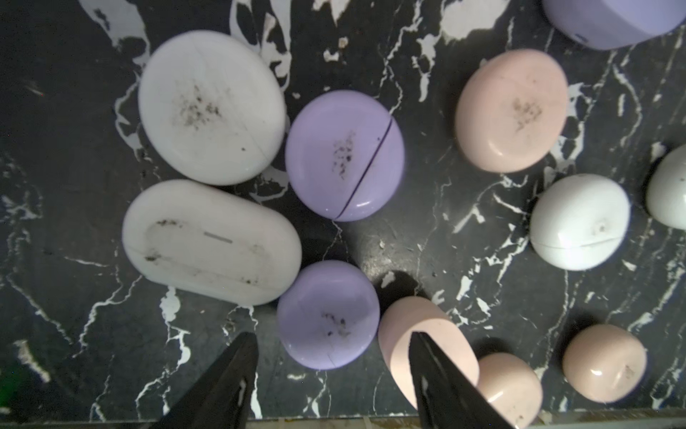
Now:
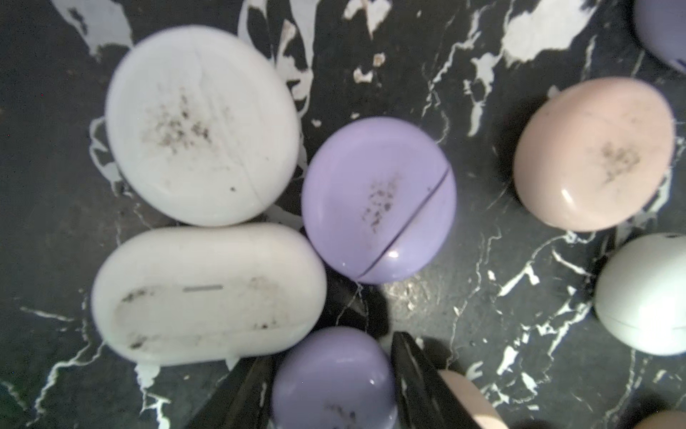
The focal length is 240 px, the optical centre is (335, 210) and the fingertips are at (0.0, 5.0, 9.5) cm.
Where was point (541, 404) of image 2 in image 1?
[494, 324]
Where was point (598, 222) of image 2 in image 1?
[519, 164]
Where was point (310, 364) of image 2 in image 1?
[306, 287]
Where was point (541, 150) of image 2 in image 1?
[471, 109]
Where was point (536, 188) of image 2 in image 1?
[471, 140]
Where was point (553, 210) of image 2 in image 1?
[485, 157]
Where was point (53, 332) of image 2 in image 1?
[92, 276]
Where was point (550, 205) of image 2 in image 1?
[482, 153]
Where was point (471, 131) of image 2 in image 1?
[421, 97]
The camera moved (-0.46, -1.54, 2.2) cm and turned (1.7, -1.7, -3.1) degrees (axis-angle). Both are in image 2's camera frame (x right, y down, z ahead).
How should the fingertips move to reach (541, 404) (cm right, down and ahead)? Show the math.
Match in image 1: (494, 324)
Lens distortion: small
Corrected for the turn = (494, 324) rotated by (-1.7, 1.7, 3.1) degrees = (500, 344)
Disparity in y = 344 - 404 = -60 px
Pixels from centre = 344 - 210 = 134 px
Depth = (focal length * move down - pixels from centre * move ahead) / disparity = (240 * (-1.54) - 134 * 2.2) / (-60) = (-369.6 - 294.8) / (-60) = -664.4 / (-60) = 11.1 cm
Right of the camera ≈ 9.6 cm
Down from the camera ≈ 8.4 cm
Offset = (right, down, depth) - fingertips = (9.6, 8.4, 11.1) - (0.0, 5.0, 9.5) = (9.6, 3.4, 1.6) cm
Is that point where the fingertips would close? no
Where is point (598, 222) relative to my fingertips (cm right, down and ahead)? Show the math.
Match in image 1: (519, 164)
Lens distortion: small
Corrected for the turn = (519, 164) rotated by (-1.7, 1.7, 3.1) degrees = (532, 181)
Disparity in x = 532 - 598 = -66 px
Pixels from centre = 532 - 335 = 197 px
Depth = (focal length * move right - pixels from centre * move ahead) / disparity = (240 * (-0.46) - 197 * 2.2) / (-66) = (-110.4 - 433.4) / (-66) = -543.8 / (-66) = 8.2 cm
Right of the camera = (x - centre x) * depth / focal length = (598 - 335) * 8.2 / 240 = 9.0 cm
Down from the camera = (y - centre y) * depth / focal length = (222 - 210) * 8.2 / 240 = 0.4 cm
Offset = (right, down, depth) - fingertips = (9.0, 0.4, 8.2) - (0.0, 5.0, 9.5) = (9.0, -4.6, -1.3) cm
Is that point where the fingertips would close? no
